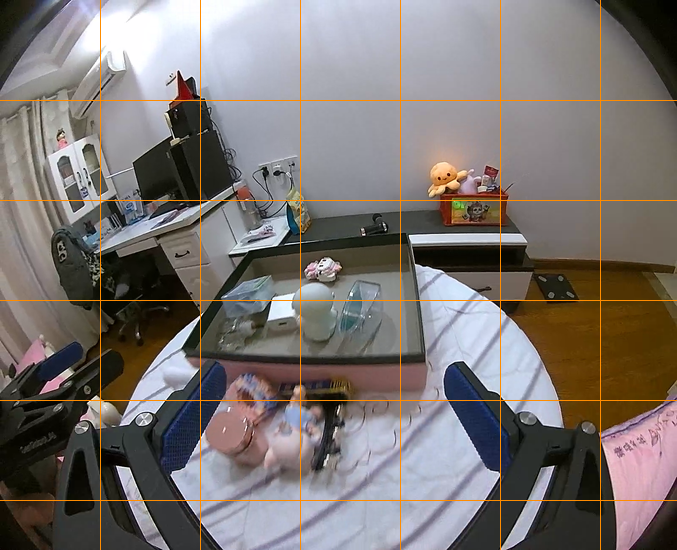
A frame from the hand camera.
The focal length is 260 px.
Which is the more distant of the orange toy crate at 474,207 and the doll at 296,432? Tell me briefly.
Looks like the orange toy crate.
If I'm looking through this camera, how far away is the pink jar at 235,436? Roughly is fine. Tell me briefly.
Close to 0.19 meters.
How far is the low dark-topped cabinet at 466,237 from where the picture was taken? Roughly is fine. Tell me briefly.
Somewhere near 1.02 meters.
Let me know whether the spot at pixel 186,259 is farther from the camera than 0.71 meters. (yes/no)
Yes.
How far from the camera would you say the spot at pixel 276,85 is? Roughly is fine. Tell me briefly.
Somewhere near 1.04 meters.
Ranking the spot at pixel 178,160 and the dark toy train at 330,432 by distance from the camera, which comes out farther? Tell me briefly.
The spot at pixel 178,160 is further.
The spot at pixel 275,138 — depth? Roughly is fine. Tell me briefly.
About 1.24 meters.
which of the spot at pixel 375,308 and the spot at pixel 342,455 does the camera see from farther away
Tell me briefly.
The spot at pixel 375,308.
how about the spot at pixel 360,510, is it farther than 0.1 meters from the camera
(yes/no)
Yes.
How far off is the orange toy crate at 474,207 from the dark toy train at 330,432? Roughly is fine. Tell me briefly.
About 1.17 meters.
